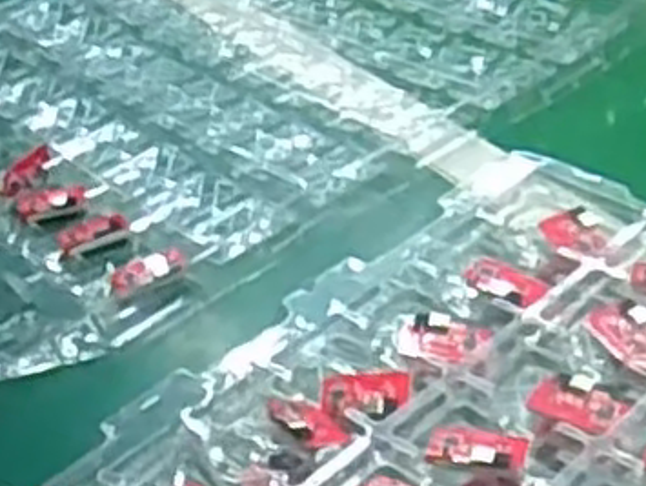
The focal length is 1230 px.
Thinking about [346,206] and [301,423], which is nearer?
[301,423]

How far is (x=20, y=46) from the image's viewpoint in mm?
810

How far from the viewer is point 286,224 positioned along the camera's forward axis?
0.62m

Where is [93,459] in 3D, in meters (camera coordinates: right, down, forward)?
(-0.088, 0.083, 0.464)

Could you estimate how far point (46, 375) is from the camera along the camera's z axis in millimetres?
536

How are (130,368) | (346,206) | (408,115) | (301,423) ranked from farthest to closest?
1. (408,115)
2. (346,206)
3. (130,368)
4. (301,423)

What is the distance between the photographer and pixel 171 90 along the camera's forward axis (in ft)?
2.49

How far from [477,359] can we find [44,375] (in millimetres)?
188

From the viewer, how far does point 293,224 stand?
62.4 centimetres

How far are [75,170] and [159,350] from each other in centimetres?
16.3

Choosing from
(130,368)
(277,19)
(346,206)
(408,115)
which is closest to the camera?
(130,368)

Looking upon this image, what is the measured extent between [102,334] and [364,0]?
36.4 centimetres

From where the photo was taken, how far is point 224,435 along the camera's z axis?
0.48m

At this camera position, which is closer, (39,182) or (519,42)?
(39,182)

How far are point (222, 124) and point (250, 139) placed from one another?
2.6 centimetres

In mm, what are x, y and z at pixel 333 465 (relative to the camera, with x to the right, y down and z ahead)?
(4, 83, 460)

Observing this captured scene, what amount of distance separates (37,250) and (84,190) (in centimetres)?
5.5

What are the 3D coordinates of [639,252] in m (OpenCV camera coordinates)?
(0.140, 0.004, 0.556)

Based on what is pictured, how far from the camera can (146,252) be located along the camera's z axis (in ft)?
2.02

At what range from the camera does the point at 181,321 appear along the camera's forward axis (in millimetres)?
575

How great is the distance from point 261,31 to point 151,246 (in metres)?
0.24

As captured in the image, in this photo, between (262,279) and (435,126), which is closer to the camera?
(262,279)

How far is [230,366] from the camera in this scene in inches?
20.20
